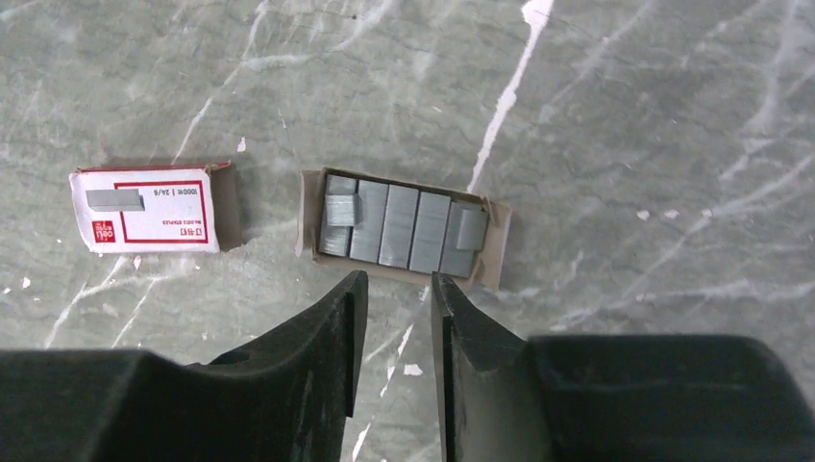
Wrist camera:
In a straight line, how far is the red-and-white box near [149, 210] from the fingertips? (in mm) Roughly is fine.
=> 117 millimeters
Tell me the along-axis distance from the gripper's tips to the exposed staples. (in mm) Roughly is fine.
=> 32 millimeters
